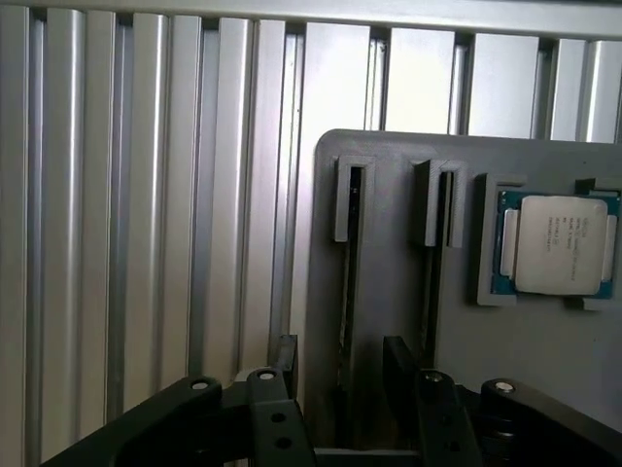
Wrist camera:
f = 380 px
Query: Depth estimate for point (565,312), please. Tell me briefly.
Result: Close to 17.7 centimeters.
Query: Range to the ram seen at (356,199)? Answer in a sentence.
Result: It's about 15.9 centimeters away.
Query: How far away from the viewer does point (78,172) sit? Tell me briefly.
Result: Roughly 18.1 centimeters.
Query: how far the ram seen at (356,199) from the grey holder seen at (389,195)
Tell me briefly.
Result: Roughly 2.3 centimeters.
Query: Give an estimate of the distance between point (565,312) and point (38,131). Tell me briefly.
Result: 26.3 centimeters or so.
